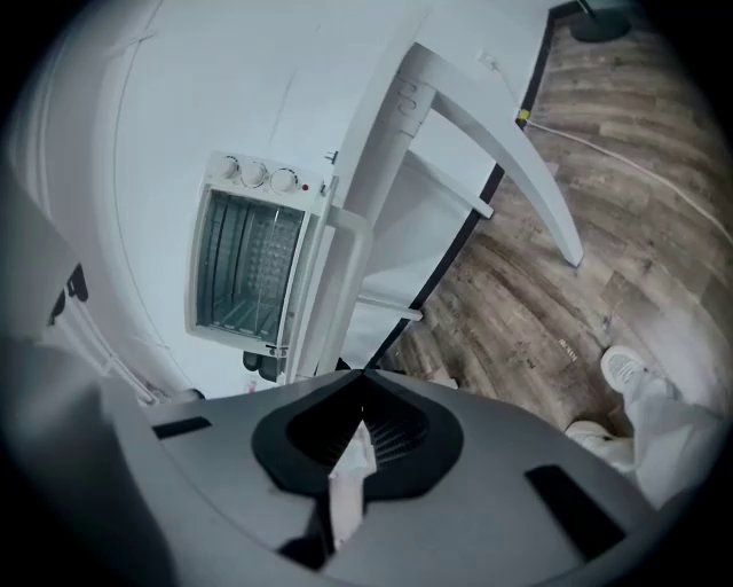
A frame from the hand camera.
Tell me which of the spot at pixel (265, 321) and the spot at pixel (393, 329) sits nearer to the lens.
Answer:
spot at pixel (265, 321)
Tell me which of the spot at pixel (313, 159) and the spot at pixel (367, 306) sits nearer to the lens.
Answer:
spot at pixel (313, 159)
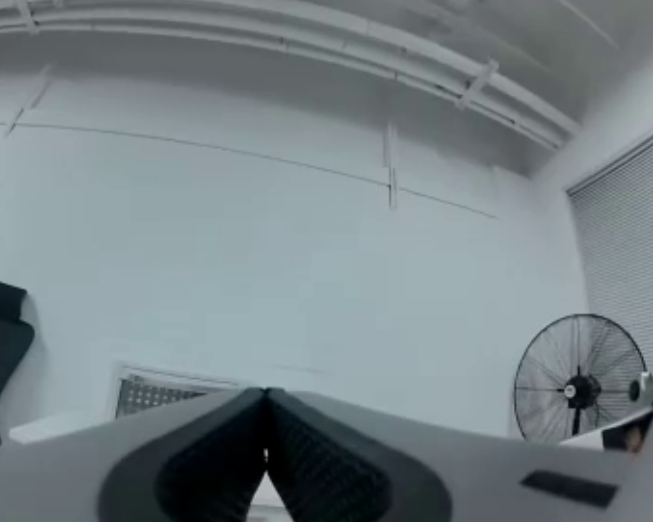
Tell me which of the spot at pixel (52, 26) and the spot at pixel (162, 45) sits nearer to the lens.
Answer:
spot at pixel (52, 26)
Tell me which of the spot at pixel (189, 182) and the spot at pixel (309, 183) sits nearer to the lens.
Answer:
spot at pixel (189, 182)
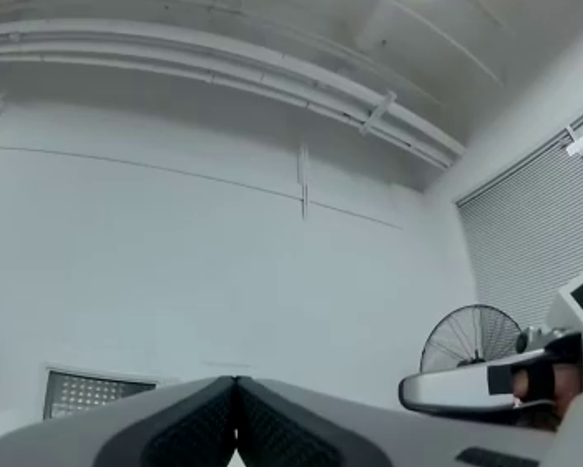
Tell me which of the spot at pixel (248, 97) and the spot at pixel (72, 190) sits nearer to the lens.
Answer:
spot at pixel (72, 190)
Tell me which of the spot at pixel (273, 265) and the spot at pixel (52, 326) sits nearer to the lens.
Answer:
spot at pixel (52, 326)
